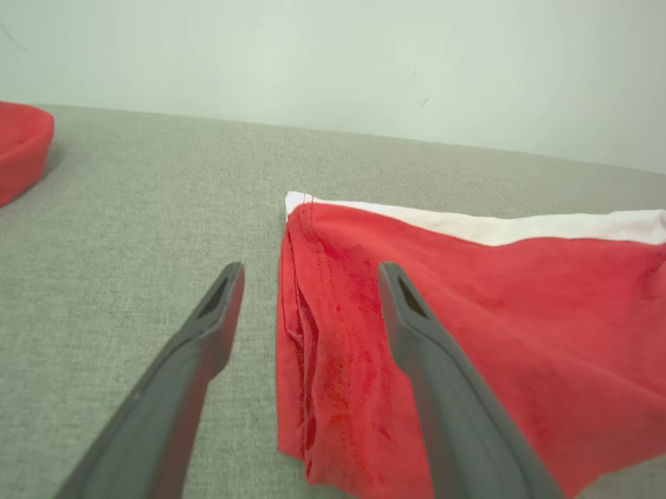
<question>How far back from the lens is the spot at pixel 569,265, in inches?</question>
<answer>The spot at pixel 569,265 sits about 8.1 inches away.</answer>
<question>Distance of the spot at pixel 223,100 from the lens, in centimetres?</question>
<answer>I'd estimate 46.7 centimetres.</answer>
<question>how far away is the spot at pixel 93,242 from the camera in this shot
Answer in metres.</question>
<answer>It's roughly 0.171 metres from the lens.</answer>
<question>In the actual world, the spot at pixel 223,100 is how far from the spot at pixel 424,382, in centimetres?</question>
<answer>They're about 49.4 centimetres apart.</answer>
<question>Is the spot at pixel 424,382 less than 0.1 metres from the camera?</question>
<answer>yep</answer>
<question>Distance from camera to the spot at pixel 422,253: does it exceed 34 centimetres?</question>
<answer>nope</answer>
